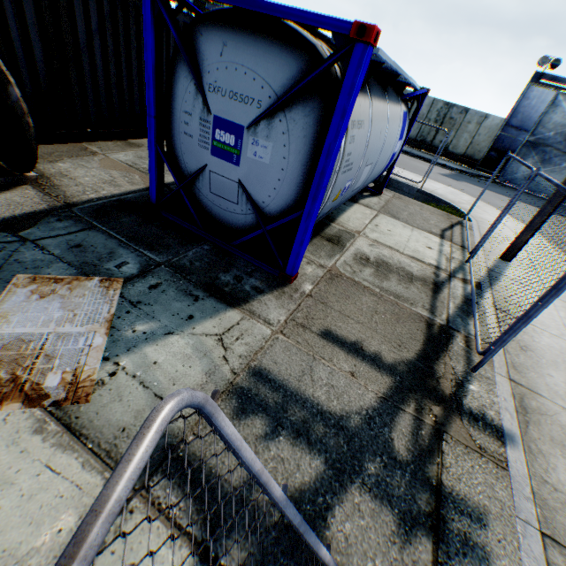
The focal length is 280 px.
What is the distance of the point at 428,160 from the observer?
19.9m

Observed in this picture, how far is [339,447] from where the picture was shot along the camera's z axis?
2.56m

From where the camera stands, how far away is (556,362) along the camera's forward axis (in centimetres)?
442

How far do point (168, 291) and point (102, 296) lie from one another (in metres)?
0.71

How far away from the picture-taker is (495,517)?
242cm

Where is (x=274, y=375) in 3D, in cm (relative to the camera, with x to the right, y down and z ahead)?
(-9, 98, 299)

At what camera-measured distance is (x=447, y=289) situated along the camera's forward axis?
5406mm

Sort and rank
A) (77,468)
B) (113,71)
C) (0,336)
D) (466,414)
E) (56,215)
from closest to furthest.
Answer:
(77,468), (0,336), (466,414), (56,215), (113,71)

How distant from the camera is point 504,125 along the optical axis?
63.6ft

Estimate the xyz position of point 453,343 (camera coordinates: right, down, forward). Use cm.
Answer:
(250, 89, 415)

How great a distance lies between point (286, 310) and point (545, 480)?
3170 millimetres

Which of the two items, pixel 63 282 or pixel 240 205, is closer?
pixel 63 282

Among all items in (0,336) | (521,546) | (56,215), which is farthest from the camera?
(56,215)

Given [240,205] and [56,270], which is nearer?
[56,270]

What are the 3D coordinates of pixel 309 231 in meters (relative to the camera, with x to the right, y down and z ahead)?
(0.36, -0.70, 3.86)

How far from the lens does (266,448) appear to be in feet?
7.88

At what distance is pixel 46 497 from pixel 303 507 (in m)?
1.75

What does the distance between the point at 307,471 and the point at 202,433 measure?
3.05 ft

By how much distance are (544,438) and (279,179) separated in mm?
4380

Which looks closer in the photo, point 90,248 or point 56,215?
point 90,248

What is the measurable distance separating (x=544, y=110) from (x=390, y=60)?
22383mm

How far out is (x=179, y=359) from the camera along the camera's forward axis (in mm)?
2863

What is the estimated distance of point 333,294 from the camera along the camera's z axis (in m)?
4.38
